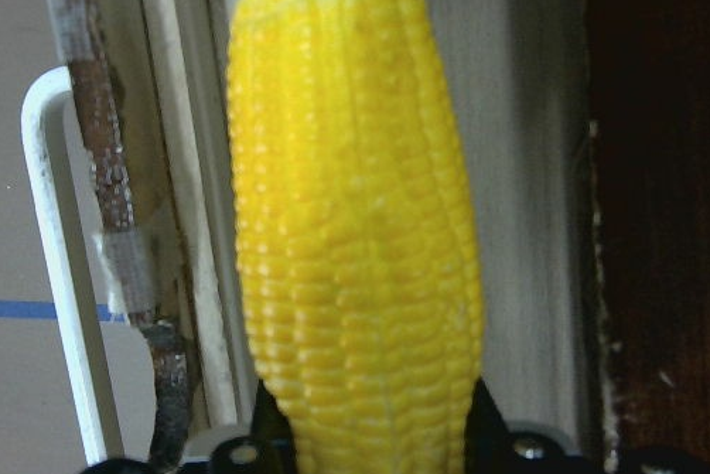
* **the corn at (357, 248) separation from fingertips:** 6.1 centimeters.
